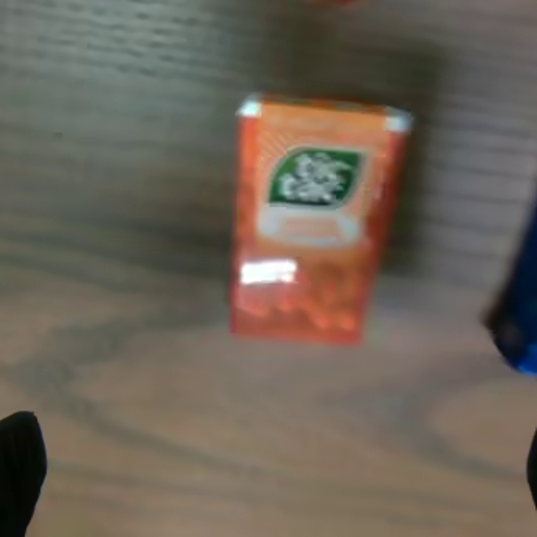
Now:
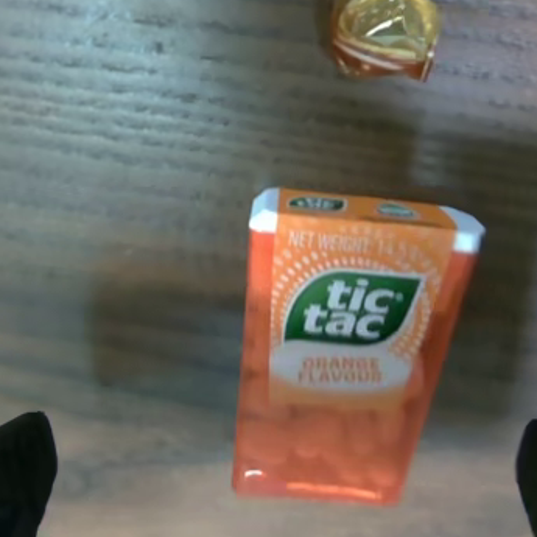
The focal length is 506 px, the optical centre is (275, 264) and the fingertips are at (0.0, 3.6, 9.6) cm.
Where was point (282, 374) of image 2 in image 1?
[266, 229]
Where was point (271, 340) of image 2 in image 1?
[255, 202]
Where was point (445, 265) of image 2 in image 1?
[384, 142]
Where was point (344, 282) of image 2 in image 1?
[309, 155]
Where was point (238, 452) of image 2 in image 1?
[232, 295]
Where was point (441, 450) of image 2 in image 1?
[390, 306]
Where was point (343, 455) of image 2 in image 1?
[311, 293]
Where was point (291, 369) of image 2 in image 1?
[273, 226]
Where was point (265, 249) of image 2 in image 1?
[250, 130]
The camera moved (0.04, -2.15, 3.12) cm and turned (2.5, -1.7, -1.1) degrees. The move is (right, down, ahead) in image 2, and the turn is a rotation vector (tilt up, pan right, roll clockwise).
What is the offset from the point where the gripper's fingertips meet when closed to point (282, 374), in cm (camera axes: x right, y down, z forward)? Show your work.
In image 1: (266, 229)
Lens distortion: small
Corrected for the turn = (266, 229) rotated by (-2.5, 1.7, 1.1) degrees = (281, 251)
Parallax in y = 251 − 374 = -123 px
Pixels from centre = 251 − 264 = -13 px
Depth = (focal length × move down − pixels from centre × move ahead) ÷ parallax = (506 × (-2.15) − (-13) × 3.12) ÷ (-123) = (-1087.9 − (-40.56)) ÷ (-123) = -1047.34 ÷ (-123) = 8.5 cm
Right of the camera = (x − centre x) × depth ÷ focal length = (282 − 275) × 8.5 ÷ 506 = 0.1 cm
Down from the camera = (y − centre y) × depth ÷ focal length = (374 − 264) × 8.5 ÷ 506 = 1.8 cm
Offset = (right, down, depth) − fingertips = (0.1, 1.8, 8.5) − (0.0, 3.6, 9.6) = (0.1, -1.8, -1.1) cm
Between the fingers? no
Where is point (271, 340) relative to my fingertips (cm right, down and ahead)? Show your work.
In image 1: (255, 202)
Lens distortion: small
Corrected for the turn = (255, 202) rotated by (-2.5, 1.7, 1.1) degrees = (271, 224)
Parallax in y = 224 − 340 = -116 px
Pixels from centre = 224 − 264 = -40 px
Depth = (focal length × move down − pixels from centre × move ahead) ÷ parallax = (506 × (-2.15) − (-40) × 3.12) ÷ (-116) = (-1087.9 − (-124.8)) ÷ (-116) = -963.1 ÷ (-116) = 8.3 cm
Right of the camera = (x − centre x) × depth ÷ focal length = (271 − 275) × 8.3 ÷ 506 = -0.1 cm
Down from the camera = (y − centre y) × depth ÷ focal length = (340 − 264) × 8.3 ÷ 506 = 1.2 cm
Offset = (right, down, depth) − fingertips = (-0.1, 1.2, 8.3) − (0.0, 3.6, 9.6) = (-0.1, -2.4, -1.3) cm
Between the fingers? no
